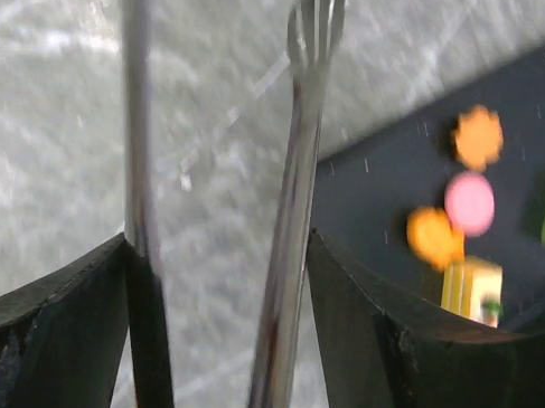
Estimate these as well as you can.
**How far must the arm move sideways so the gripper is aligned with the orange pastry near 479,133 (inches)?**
Something like 7.4 inches to the right.

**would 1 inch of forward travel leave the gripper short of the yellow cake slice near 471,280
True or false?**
true

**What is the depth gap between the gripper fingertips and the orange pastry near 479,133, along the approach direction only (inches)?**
Roughly 6.6 inches ahead of the tips.

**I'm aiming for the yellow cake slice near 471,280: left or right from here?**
Right, as far as I can tell.

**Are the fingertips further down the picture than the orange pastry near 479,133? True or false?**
True.

